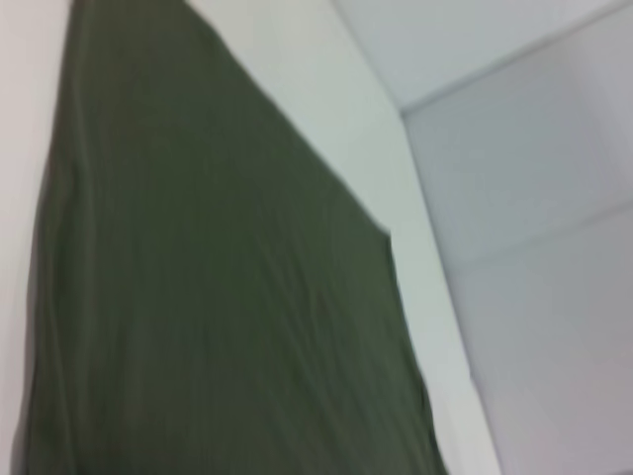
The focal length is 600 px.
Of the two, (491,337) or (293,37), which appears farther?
(491,337)

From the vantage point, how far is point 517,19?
1087 mm

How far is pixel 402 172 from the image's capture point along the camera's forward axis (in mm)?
1041

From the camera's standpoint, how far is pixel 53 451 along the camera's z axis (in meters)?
0.23

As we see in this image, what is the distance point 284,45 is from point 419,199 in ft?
1.61

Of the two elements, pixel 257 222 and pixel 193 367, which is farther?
pixel 257 222

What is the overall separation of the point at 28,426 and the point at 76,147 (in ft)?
0.46

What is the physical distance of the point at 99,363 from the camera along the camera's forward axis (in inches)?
10.39

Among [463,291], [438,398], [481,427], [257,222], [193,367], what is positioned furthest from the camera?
[463,291]

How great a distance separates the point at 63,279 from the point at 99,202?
54 mm

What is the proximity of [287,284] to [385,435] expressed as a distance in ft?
0.56

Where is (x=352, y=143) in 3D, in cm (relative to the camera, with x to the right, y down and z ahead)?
(5.8, -13.1, 81.1)

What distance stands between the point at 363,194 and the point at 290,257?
0.30 metres

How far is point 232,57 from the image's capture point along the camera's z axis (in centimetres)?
53.5

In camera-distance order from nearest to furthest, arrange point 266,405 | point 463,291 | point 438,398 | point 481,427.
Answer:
point 266,405
point 438,398
point 481,427
point 463,291

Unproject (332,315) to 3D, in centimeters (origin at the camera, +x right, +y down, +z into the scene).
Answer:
(2.0, 6.4, 52.4)

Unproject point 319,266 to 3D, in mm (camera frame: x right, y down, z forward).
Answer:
(9, 23, 538)

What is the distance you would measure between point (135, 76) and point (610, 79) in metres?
0.92

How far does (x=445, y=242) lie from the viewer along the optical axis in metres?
1.08

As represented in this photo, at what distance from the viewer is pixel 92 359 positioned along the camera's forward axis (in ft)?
0.86

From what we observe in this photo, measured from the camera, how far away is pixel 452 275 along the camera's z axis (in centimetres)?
104.9

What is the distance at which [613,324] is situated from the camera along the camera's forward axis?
892 millimetres

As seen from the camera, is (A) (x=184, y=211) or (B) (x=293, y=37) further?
(B) (x=293, y=37)
